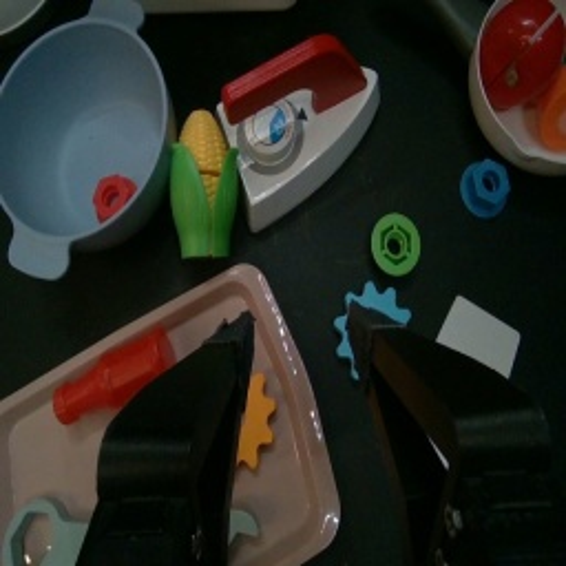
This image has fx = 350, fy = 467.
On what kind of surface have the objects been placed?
The objects have been placed on a dark, black surface.
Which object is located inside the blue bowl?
A red toy nut is inside the blue bowl.
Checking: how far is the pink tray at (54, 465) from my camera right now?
roughly 225mm
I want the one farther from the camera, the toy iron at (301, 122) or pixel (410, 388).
the toy iron at (301, 122)
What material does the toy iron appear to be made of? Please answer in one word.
Plastic
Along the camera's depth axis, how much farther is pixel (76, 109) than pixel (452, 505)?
roughly 178mm
